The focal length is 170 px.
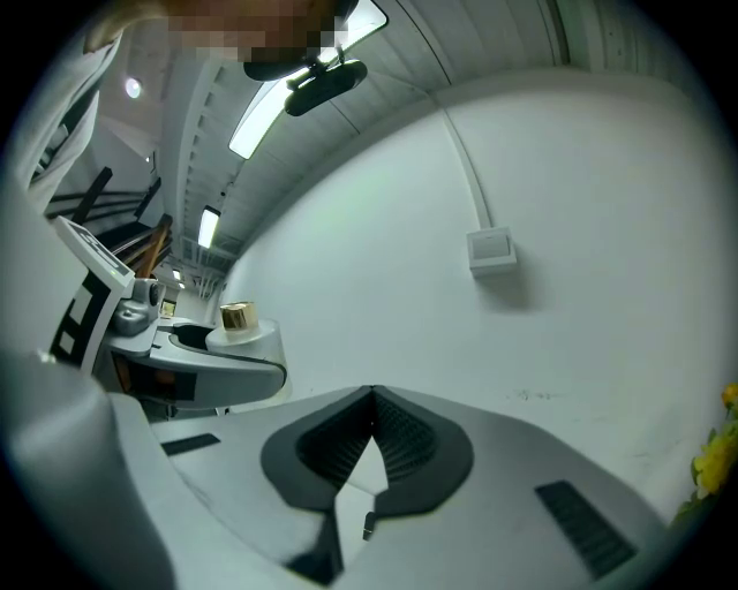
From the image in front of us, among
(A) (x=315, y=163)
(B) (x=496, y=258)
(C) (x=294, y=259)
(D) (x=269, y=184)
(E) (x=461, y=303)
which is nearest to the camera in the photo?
(B) (x=496, y=258)

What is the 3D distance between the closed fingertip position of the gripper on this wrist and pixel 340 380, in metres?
0.406

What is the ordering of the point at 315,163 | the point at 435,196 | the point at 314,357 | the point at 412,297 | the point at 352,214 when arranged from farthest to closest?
the point at 315,163, the point at 352,214, the point at 314,357, the point at 435,196, the point at 412,297

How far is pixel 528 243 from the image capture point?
0.273m

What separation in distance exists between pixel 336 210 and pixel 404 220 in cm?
42.6

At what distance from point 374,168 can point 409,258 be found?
0.552 m

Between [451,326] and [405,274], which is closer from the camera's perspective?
[451,326]

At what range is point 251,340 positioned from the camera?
11.4cm

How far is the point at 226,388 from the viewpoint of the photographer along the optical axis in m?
0.079

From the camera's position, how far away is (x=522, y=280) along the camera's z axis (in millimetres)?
267

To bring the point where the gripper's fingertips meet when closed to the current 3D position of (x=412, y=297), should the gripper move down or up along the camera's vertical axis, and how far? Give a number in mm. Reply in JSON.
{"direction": "up", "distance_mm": 48}

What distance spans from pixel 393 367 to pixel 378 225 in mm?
431

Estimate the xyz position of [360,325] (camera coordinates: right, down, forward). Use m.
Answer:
(-0.033, 0.082, 0.474)

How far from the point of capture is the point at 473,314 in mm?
311

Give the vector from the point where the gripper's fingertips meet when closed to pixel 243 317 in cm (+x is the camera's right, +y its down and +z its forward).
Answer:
(-9.9, -3.5, 1.8)

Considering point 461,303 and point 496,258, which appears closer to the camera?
point 496,258

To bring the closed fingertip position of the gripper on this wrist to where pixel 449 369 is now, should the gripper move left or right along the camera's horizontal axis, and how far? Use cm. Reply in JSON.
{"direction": "right", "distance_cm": 15.6}

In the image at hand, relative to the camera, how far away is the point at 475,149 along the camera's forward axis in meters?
0.401

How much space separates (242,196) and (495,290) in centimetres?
243.5

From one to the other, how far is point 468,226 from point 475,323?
0.740 feet

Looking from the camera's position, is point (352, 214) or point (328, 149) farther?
point (328, 149)

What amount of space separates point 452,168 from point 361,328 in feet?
1.810

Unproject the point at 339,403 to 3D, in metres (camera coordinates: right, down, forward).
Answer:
(-0.018, 0.059, 0.086)

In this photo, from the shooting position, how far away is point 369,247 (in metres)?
0.545

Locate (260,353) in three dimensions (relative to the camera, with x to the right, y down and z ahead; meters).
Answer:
(-0.084, 0.043, 0.115)

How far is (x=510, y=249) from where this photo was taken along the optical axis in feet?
0.844

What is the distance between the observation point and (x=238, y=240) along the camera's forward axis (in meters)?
2.415
